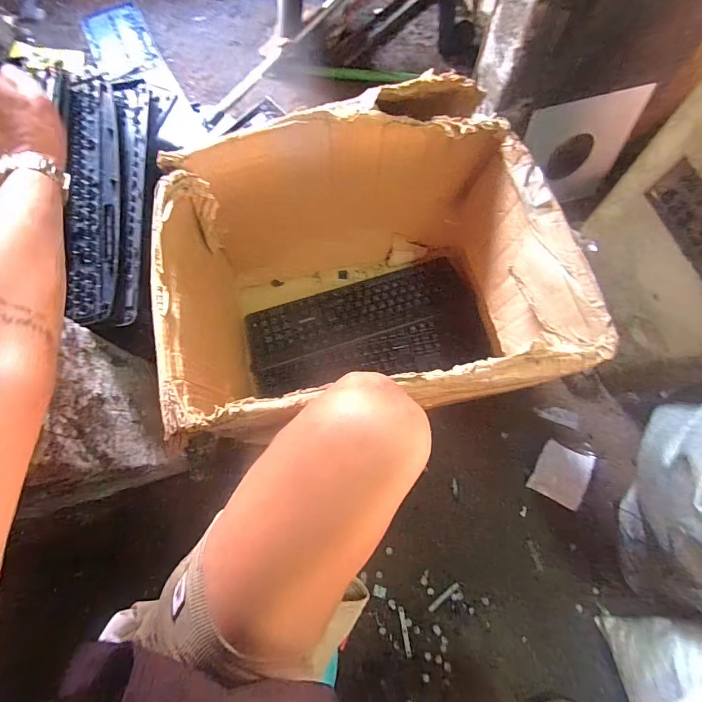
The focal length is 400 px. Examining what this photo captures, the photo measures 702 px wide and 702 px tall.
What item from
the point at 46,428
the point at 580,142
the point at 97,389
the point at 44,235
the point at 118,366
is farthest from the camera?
the point at 580,142

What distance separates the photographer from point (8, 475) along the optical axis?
0.20m

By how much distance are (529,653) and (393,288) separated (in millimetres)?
659

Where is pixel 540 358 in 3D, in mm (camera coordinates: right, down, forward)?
(202, 6, 430)

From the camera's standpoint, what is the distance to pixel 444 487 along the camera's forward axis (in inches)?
29.74

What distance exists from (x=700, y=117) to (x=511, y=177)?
0.622 feet

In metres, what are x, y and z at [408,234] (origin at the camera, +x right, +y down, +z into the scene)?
(0.113, -0.237, 0.789)

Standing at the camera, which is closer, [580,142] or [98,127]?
[98,127]

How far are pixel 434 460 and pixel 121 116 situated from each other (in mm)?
804

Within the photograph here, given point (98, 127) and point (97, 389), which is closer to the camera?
point (97, 389)

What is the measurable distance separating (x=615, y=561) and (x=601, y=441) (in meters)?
0.19

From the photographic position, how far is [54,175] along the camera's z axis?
0.36m

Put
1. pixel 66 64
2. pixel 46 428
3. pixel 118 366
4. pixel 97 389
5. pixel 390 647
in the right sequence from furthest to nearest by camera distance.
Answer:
1. pixel 66 64
2. pixel 390 647
3. pixel 118 366
4. pixel 97 389
5. pixel 46 428

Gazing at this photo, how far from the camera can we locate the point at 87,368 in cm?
51.6

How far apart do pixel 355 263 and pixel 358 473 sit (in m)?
0.59

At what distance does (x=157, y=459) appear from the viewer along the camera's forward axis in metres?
0.62

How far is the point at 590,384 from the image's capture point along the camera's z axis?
0.74 metres

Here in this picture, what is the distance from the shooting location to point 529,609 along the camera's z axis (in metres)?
0.69

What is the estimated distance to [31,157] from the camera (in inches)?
14.22

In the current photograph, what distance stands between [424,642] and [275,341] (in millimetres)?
569

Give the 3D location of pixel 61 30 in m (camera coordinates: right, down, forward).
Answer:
(-0.776, -0.858, 1.002)

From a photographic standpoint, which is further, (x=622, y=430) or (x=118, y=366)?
(x=622, y=430)

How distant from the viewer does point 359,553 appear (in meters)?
0.34
